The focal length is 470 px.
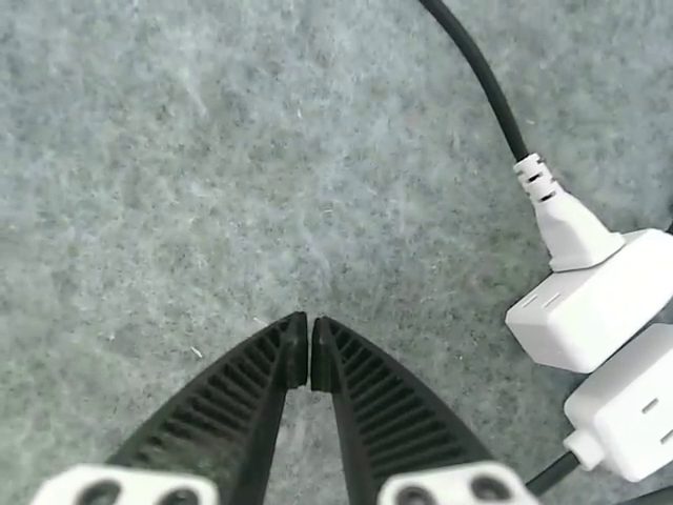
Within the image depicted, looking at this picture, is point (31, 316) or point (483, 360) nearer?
point (31, 316)

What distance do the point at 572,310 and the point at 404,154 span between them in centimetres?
7.2

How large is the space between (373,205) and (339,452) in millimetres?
81

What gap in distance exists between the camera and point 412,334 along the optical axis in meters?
0.159

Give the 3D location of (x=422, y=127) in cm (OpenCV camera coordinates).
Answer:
(2.5, -4.2, 16.1)

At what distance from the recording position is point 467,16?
16.4 centimetres

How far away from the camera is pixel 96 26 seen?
14.4 centimetres

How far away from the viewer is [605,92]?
17.3 cm

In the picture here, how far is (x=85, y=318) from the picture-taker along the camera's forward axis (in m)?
0.142

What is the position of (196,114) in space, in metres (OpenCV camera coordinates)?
(-0.047, -0.043, 0.148)

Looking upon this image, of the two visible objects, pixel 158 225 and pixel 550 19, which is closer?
pixel 158 225

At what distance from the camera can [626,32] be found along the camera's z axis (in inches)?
6.87

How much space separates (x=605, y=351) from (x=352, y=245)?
0.268 ft

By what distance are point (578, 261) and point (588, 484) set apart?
0.083 metres

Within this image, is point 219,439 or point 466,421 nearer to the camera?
point 219,439

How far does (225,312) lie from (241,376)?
0.160 feet

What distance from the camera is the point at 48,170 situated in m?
0.141

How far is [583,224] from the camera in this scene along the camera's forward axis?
14.6 centimetres

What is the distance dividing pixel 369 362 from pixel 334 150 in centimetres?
7.5

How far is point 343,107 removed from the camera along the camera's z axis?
0.513 ft

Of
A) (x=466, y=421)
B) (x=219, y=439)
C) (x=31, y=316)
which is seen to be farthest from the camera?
(x=466, y=421)

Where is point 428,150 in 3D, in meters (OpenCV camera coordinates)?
(0.027, -0.035, 0.161)

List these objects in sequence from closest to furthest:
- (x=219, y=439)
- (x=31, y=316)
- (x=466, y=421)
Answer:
(x=219, y=439) < (x=31, y=316) < (x=466, y=421)
